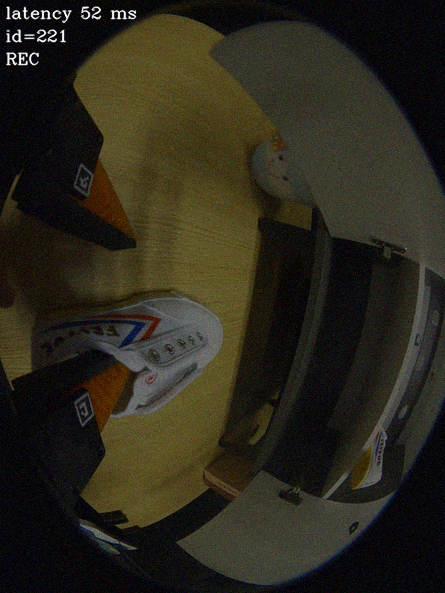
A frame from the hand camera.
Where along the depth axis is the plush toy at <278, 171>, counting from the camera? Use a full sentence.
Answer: Relative to the camera, the plush toy at <278, 171> sits at a depth of 21.5 centimetres.
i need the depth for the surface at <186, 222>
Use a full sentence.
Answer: The estimated depth of the surface at <186, 222> from the camera is 19.5 centimetres.
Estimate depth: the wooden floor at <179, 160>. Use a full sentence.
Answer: The z-distance from the camera to the wooden floor at <179, 160> is 16.4 centimetres.
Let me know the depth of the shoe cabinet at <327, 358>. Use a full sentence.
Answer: From where the picture was taken, the shoe cabinet at <327, 358> is about 45.9 centimetres away.
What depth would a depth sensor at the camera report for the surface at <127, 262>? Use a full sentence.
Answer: Seen from the camera, the surface at <127, 262> lies at a depth of 15.5 centimetres.
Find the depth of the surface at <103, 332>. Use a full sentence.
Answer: From the lens, the surface at <103, 332> is about 10.8 centimetres away.
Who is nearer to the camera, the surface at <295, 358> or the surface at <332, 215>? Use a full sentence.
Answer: Between the surface at <295, 358> and the surface at <332, 215>, the one closer to the camera is the surface at <332, 215>.
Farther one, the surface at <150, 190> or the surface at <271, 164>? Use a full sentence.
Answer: Of the surface at <150, 190> and the surface at <271, 164>, the more remote from the camera is the surface at <271, 164>.
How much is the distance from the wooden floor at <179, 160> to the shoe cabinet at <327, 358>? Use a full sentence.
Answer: The actual distance between the wooden floor at <179, 160> and the shoe cabinet at <327, 358> is close to 57.3 centimetres.
